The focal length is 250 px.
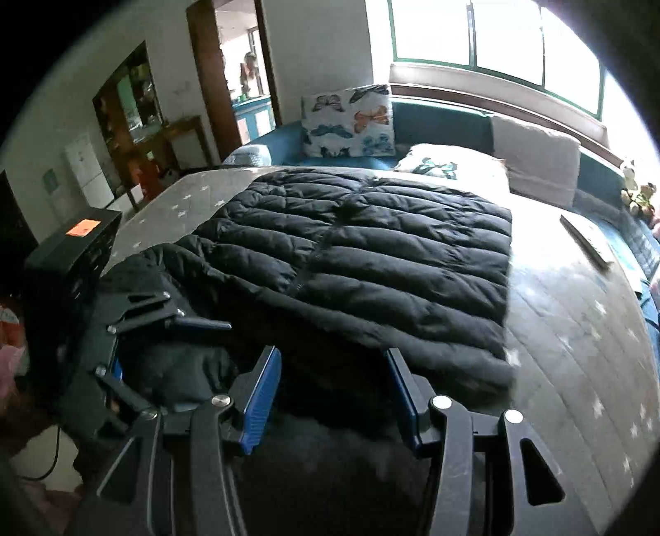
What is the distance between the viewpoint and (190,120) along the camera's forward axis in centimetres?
162.5

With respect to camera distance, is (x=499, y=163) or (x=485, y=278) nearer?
(x=485, y=278)

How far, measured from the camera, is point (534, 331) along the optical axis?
0.20 m

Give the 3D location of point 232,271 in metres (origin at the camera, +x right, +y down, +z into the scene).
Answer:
(-0.112, -0.014, 0.266)

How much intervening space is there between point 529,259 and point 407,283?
21.0cm

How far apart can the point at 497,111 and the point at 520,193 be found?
0.59 m

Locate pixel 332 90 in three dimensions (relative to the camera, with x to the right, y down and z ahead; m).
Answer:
(0.001, -1.187, 1.216)

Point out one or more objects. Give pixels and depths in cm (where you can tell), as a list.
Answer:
- black quilted jacket (371, 256): 25.3 cm
- bed (578, 330)
- dark flat bar (585, 243)

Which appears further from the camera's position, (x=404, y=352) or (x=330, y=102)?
(x=330, y=102)

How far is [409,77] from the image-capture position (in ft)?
4.37

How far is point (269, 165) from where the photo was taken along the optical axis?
1097 mm

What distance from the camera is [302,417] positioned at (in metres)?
0.18

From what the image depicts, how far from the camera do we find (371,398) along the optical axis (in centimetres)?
17.5

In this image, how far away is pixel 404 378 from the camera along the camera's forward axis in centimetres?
8.9

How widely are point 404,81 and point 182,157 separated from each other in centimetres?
221.3

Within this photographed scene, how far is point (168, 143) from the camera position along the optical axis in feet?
6.35

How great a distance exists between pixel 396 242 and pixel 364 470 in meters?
0.22

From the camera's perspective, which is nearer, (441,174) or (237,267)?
(237,267)
